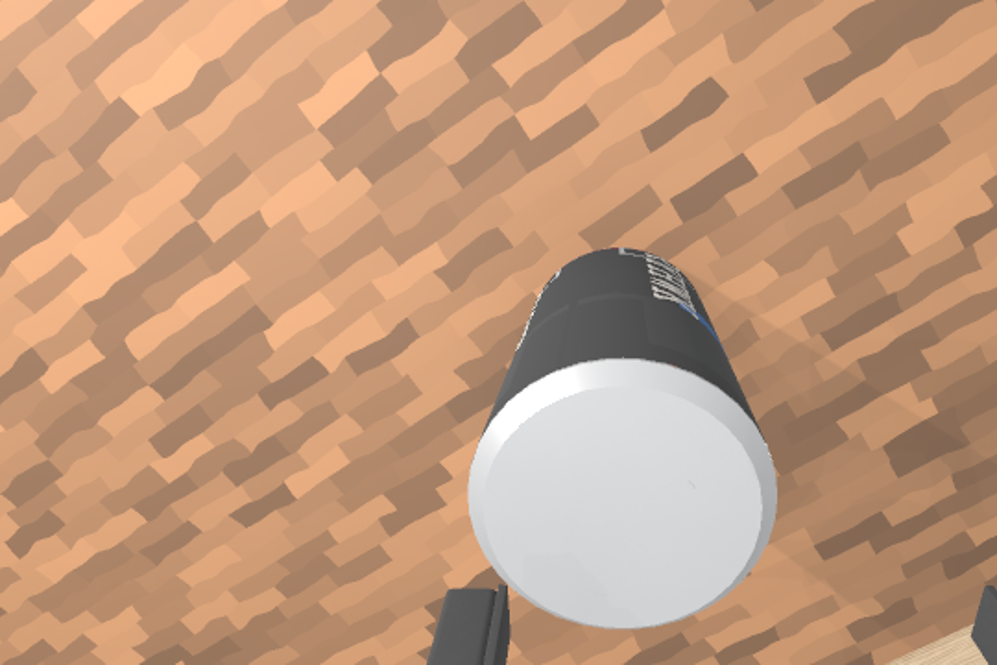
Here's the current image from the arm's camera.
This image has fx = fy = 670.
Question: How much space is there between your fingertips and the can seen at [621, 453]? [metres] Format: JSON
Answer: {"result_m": 0.04}

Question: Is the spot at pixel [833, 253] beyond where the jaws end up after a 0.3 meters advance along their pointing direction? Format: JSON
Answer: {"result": false}

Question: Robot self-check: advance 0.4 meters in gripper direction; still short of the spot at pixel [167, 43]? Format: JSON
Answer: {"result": false}

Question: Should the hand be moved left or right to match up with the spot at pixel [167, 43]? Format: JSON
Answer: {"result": "left"}

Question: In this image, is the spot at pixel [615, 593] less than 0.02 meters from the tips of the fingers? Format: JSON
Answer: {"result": false}

